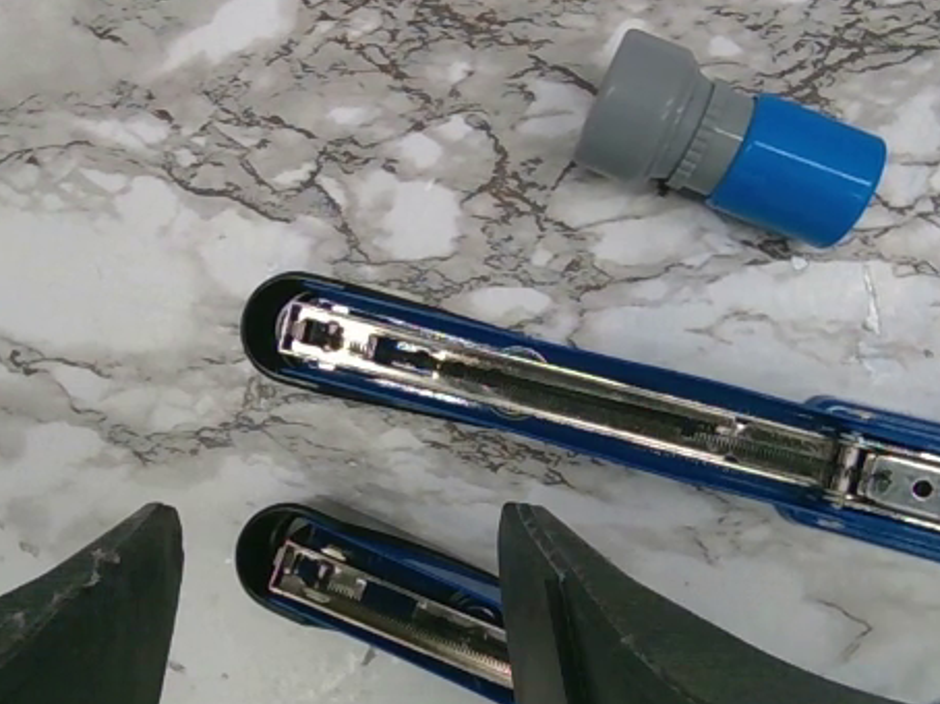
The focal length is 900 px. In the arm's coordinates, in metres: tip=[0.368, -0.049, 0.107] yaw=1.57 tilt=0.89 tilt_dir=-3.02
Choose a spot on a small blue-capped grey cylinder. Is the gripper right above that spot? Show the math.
Small blue-capped grey cylinder: at (777, 162)
Going straight down, the gripper lands at: (408, 482)
Gap right in the picture ≈ 0.086 m
Gap up in the picture ≈ 0.073 m
Picture right, in the arm's axes = (cos(yaw), sin(yaw)) = (cos(1.57), sin(1.57)) = (0.001, 1.000)
Picture up, in the arm's axes = (-sin(yaw), cos(yaw)) = (-1.000, 0.001)
Move = gap right * picture right + gap up * picture up = 0.086 * (0.001, 1.000) + 0.073 * (-1.000, 0.001) = (-0.073, 0.086) m
New position = tip + move = (0.368, -0.049) + (-0.073, 0.086) = (0.295, 0.037) m
Length of the move = sqrt((-0.073)^2 + 0.086^2) = 0.113 m
Lined up (within 0.02 m)? 0.113 >= 0.02, so no
